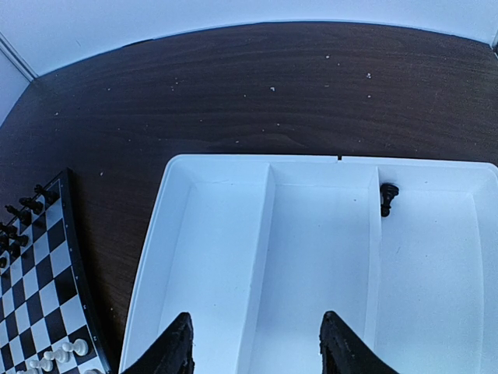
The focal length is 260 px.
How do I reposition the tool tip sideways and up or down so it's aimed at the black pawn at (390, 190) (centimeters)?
Right: 10.5 centimetres, up: 0.8 centimetres.
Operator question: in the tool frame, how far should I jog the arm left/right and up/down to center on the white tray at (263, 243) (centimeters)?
Right: 0.6 centimetres, down: 2.8 centimetres.
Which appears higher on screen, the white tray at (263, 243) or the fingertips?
The white tray at (263, 243).
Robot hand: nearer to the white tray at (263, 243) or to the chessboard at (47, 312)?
The white tray.
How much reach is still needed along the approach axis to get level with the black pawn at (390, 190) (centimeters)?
10.6 centimetres.
